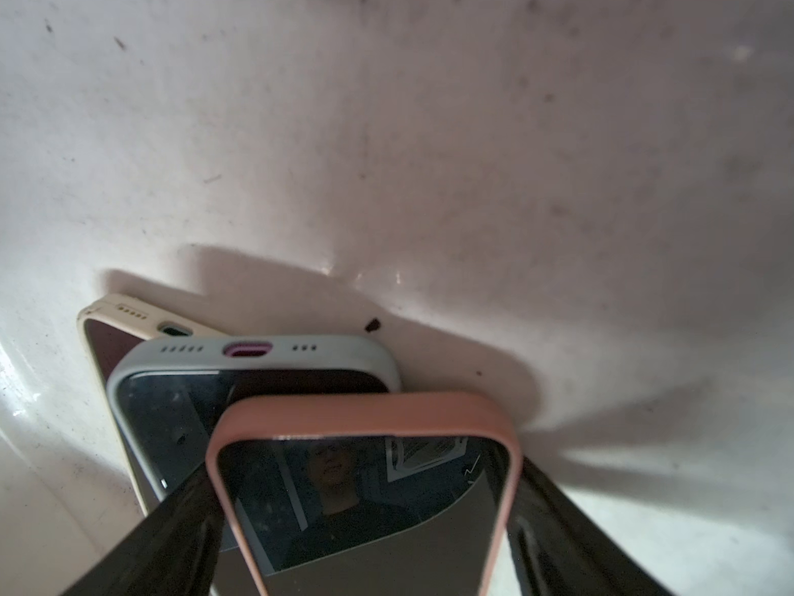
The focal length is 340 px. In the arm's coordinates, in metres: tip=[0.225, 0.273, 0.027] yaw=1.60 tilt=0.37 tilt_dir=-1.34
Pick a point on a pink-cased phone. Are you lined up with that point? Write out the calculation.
Pink-cased phone: at (362, 514)
Going straight down, the gripper lands at: (360, 479)
Gap right in the picture ≈ 0.004 m
Gap up in the picture ≈ -0.001 m
Picture right, in the arm's axes = (cos(yaw), sin(yaw)) = (cos(1.60), sin(1.60)) = (-0.029, 1.000)
Picture up, in the arm's axes = (-sin(yaw), cos(yaw)) = (-1.000, -0.029)
Move = gap right × picture right + gap up × picture up = 0.004 × (-0.029, 1.000) + (-0.001) × (-1.000, -0.029) = (0.001, 0.004) m
Goal = tip + move = (0.225, 0.273) + (0.001, 0.004) = (0.226, 0.277) m
Distance to move = √(0.001² + 0.004²) = 0.004 m
Lined up (within 0.02 m)? 0.004 < 0.02, so yes
